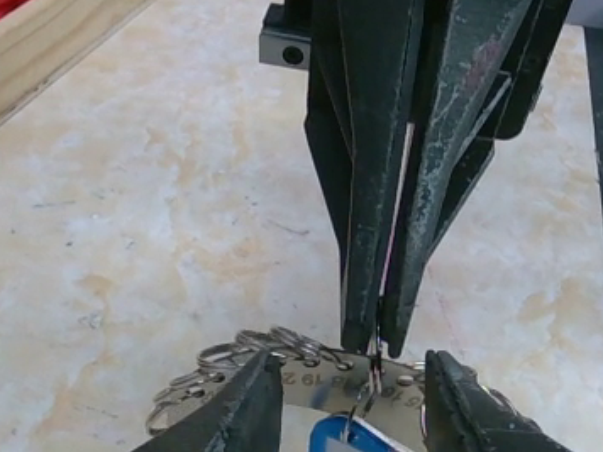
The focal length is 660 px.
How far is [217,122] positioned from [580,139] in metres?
0.263

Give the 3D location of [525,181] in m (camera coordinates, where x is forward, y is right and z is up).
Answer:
(0.437, 0.150, 0.029)

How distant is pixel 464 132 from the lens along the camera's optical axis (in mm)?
130

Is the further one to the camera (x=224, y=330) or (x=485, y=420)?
(x=224, y=330)

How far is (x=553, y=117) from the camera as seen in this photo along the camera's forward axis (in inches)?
19.62

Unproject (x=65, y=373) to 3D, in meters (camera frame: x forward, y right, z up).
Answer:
(0.316, -0.111, -0.070)

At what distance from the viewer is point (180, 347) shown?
32.8 cm

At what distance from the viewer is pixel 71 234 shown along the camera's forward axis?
1.280 feet

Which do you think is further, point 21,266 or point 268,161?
point 268,161

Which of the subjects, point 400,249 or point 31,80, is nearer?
point 400,249

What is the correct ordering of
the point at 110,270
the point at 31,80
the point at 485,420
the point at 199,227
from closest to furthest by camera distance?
1. the point at 485,420
2. the point at 110,270
3. the point at 199,227
4. the point at 31,80

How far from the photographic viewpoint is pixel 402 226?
13.1cm

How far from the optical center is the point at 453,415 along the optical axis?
0.103 metres

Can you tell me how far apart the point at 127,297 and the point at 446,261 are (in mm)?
178

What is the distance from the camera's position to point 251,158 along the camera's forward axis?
1.481 feet

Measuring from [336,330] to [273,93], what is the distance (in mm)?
236

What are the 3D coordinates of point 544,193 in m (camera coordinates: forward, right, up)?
(0.428, 0.160, 0.021)

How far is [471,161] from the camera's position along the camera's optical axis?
171mm

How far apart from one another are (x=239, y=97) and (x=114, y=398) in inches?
10.68

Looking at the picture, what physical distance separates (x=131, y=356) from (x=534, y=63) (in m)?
0.236

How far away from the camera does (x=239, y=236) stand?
39.1 centimetres

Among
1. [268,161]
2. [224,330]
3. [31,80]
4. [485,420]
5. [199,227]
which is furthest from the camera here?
[31,80]

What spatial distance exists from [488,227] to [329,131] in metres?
0.255
